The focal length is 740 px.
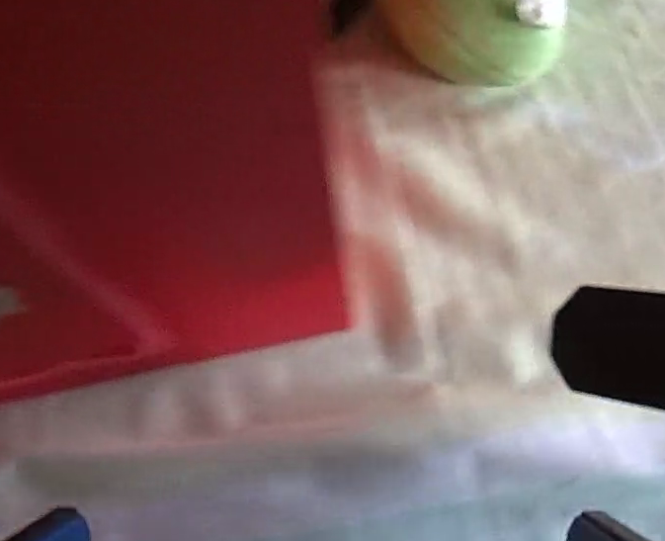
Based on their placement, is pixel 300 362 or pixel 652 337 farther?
pixel 300 362

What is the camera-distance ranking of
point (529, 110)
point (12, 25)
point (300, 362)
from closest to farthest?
point (12, 25)
point (300, 362)
point (529, 110)

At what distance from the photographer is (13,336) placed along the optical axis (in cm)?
14.8

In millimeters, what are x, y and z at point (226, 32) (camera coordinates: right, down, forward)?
(-13, -30, 90)

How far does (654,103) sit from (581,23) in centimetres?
3.8

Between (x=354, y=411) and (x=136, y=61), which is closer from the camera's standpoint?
(x=136, y=61)

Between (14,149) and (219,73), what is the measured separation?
3.2 centimetres

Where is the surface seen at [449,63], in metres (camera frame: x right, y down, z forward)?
(0.032, -0.057, 0.196)

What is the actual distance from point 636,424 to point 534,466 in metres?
0.029

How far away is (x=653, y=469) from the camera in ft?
0.534

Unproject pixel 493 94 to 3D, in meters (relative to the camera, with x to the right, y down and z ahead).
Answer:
(0.048, -0.054, 0.215)

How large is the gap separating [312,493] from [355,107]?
0.113 m

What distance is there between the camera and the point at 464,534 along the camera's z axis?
160 mm

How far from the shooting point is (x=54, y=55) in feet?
0.280

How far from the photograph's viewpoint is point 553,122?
0.210m

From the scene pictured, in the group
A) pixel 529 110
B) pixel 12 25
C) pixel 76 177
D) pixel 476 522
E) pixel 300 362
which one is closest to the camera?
pixel 12 25

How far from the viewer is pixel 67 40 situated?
0.084m

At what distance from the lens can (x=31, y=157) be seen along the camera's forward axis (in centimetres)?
10.1

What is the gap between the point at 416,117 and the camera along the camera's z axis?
21.3cm

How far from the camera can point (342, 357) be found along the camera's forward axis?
0.182m

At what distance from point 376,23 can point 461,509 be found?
0.497 ft

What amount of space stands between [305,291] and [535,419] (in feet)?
0.209

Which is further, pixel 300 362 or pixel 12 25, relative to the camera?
pixel 300 362
